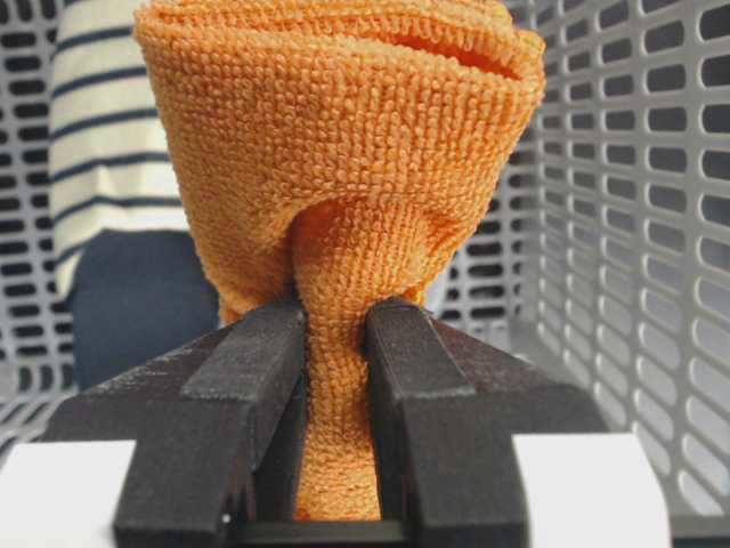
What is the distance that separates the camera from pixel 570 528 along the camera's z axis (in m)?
0.071

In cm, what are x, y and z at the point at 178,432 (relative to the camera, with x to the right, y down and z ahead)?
(-2.1, 2.0, 8.8)

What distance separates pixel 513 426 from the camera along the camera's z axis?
0.088 m

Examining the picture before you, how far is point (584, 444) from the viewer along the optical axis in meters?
0.081

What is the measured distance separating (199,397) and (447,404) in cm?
3.2

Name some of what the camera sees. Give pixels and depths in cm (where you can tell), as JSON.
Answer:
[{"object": "orange cloth", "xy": [342, 171], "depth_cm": 11.2}, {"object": "slipper", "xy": [108, 126]}]

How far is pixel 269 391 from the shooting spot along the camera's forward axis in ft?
0.325

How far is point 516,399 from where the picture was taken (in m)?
0.093

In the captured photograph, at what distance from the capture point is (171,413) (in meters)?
0.089

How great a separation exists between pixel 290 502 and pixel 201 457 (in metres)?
0.047

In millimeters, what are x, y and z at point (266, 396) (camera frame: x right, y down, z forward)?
(-11, 17, 96)

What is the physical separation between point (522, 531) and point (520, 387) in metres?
0.025

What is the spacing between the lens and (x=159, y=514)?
74 millimetres

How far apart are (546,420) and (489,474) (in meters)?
0.014

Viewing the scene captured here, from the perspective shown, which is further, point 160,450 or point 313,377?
point 313,377

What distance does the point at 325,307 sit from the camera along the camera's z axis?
0.128 meters
